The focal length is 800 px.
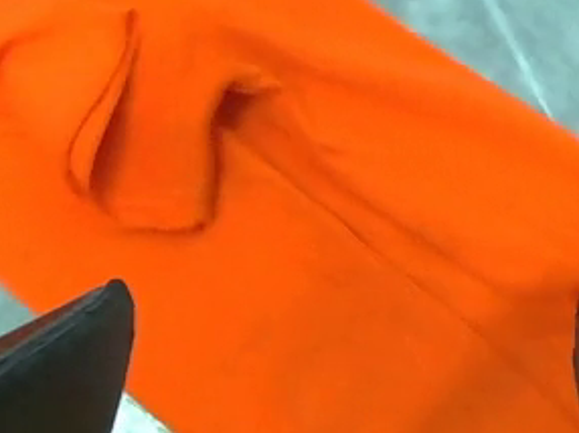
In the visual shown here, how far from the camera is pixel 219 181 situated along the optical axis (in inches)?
14.31

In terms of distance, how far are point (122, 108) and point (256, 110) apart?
0.194 ft

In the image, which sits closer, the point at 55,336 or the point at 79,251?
the point at 55,336

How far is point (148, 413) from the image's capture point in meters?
0.34

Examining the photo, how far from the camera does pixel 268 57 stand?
1.221 feet

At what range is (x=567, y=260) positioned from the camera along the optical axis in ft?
1.19

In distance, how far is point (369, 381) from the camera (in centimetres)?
34.5

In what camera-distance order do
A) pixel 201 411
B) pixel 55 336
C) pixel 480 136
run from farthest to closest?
pixel 480 136 > pixel 201 411 > pixel 55 336

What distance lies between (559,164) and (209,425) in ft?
0.66

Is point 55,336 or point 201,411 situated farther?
point 201,411

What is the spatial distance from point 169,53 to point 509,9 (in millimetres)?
176

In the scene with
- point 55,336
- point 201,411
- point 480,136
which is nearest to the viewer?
point 55,336

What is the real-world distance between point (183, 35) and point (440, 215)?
144 mm

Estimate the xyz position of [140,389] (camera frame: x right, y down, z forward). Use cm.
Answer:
(-6.2, 7.3, 34.5)

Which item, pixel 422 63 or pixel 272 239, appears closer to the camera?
pixel 272 239

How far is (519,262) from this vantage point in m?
0.36

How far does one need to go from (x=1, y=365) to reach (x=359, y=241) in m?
0.26

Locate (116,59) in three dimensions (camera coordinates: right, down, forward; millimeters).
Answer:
(-75, -69, 359)

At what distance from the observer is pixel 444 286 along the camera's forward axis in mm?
359

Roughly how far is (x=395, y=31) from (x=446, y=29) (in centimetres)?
2.9

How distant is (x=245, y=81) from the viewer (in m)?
0.36

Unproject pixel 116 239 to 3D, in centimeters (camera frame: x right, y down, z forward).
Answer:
(-7.5, 1.0, 35.9)

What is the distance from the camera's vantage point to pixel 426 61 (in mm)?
386
